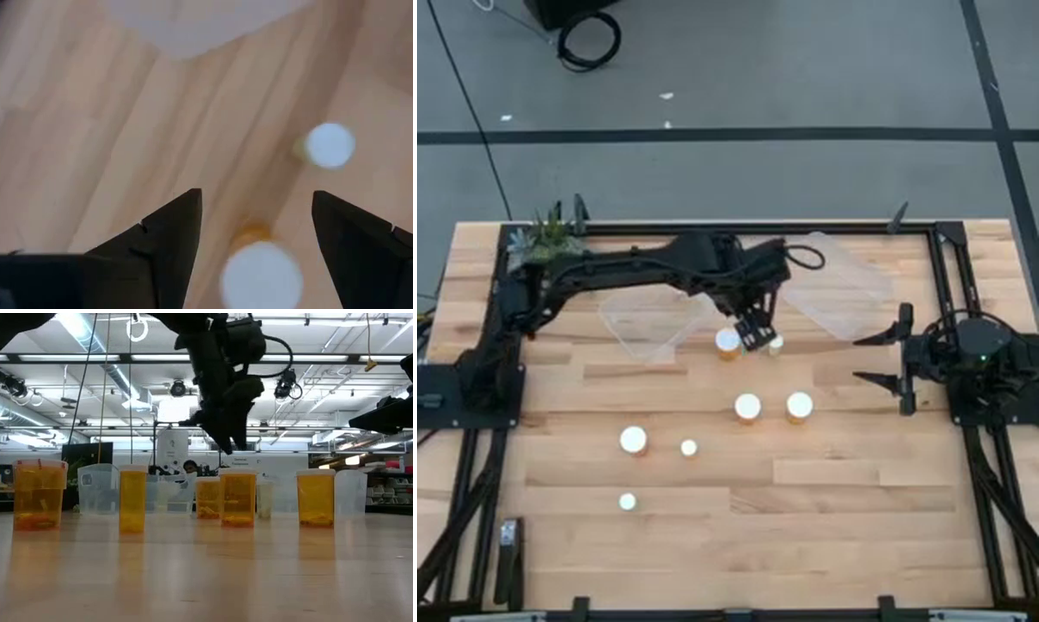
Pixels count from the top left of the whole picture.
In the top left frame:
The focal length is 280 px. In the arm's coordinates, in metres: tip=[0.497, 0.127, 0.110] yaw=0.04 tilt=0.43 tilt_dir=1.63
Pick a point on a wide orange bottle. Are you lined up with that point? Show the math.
Wide orange bottle: at (260, 274)
Going straight down, the gripper lands at: (252, 192)
Error right in the picture ~ 0.001 m
Error up in the picture ~ -0.041 m
Picture right, in the arm's axes = (cos(yaw), sin(yaw)) = (cos(0.04), sin(0.04)) = (0.999, 0.040)
Picture up, in the arm's axes = (-sin(yaw), cos(yaw)) = (-0.040, 0.999)
Move = error right * picture right + error up * picture up = 0.001 * (0.999, 0.040) + (-0.041) * (-0.040, 0.999) = (0.003, -0.041) m
New position = tip + move = (0.497, 0.127) + (0.003, -0.041) = (0.500, 0.086) m
Distance to move = sqrt(0.003**2 + (-0.041)**2) = 0.041 m
Lined up (within 0.02 m)? 0.041 >= 0.02, so no
